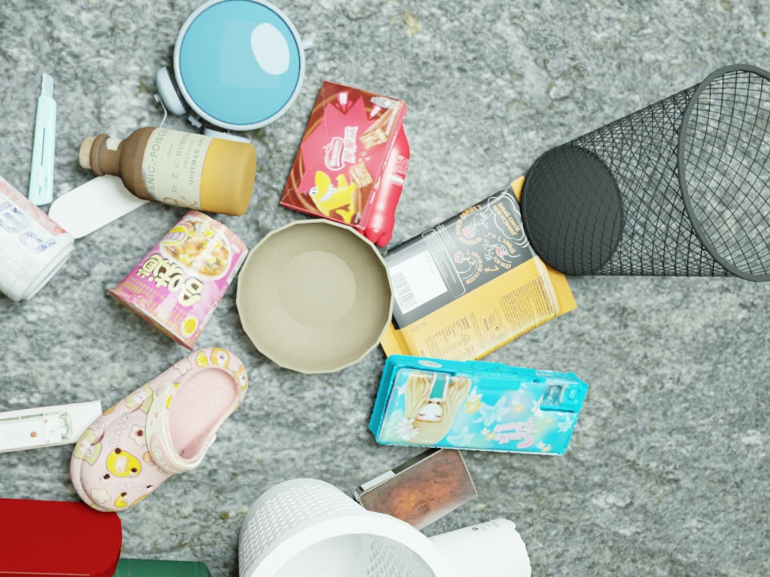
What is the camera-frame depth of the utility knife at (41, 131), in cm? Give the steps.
Opposite edges: (45, 72), (40, 205)
Actual size parallel to the image plane ≈ 12.6 cm
Apparent size = √((45 − 40)² + (205 − 72)²) = 133 px
Focal length ≈ 740 px
Depth = focal length × actual size ÷ apparent size = 740 × 12.6 ÷ 133 = 70.1 cm
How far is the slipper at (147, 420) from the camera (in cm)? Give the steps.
Opposite edges: (75, 488), (247, 373)
Actual size parallel to the image plane ≈ 19.6 cm
Apparent size = √((247 − 75)² + (488 − 373)²) = 207 px
Depth = focal length × actual size ÷ apparent size = 740 × 19.6 ÷ 207 = 70.1 cm
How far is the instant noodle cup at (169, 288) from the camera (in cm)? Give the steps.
Opposite edges: (218, 221), (148, 322)
Actual size parallel to the image plane ≈ 11.7 cm
Apparent size = √((218 − 148)² + (322 − 221)²) = 123 px
Depth = focal length × actual size ÷ apparent size = 740 × 11.7 ÷ 123 = 70.4 cm
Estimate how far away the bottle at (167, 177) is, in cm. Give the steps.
Opposite edges: (79, 150), (253, 182)
Actual size parallel to the image plane ≈ 16.2 cm
Apparent size = √((253 − 79)² + (182 − 150)²) = 177 px
Depth = focal length × actual size ÷ apparent size = 740 × 16.2 ÷ 177 = 67.7 cm
